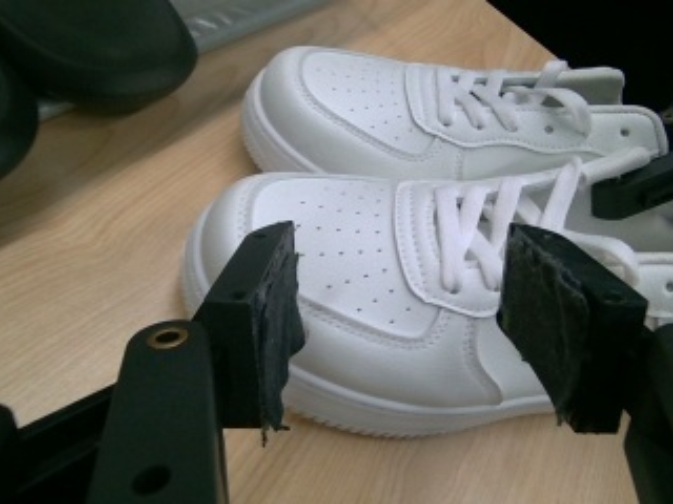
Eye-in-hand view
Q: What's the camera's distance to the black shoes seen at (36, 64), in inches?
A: 7.7 in
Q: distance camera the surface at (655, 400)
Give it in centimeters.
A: 6.6 cm
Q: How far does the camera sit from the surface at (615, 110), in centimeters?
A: 20.8 cm
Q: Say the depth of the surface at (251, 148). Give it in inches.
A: 9.4 in
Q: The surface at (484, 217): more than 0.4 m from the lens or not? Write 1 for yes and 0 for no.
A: 0
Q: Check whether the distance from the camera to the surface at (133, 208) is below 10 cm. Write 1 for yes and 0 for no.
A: 0
